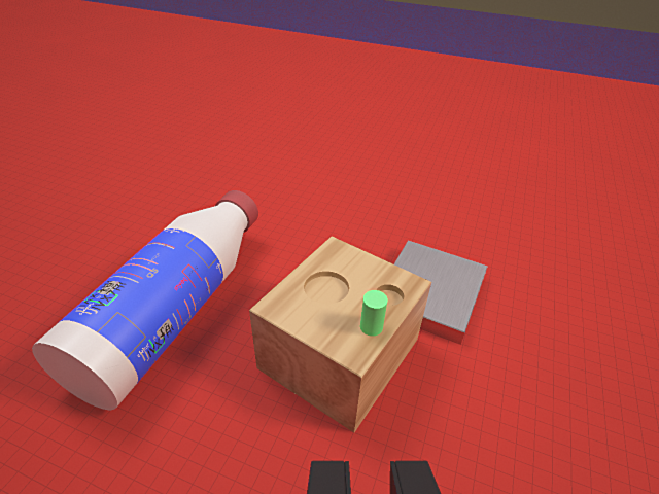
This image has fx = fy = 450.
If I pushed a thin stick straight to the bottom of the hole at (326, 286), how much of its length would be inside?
0.4 centimetres
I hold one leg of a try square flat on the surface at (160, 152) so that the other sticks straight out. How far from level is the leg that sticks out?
90 degrees
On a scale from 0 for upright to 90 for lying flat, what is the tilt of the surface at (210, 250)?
39 degrees
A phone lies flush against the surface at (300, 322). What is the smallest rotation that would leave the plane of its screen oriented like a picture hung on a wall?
90 degrees
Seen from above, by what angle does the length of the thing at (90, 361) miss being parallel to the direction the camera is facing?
21 degrees
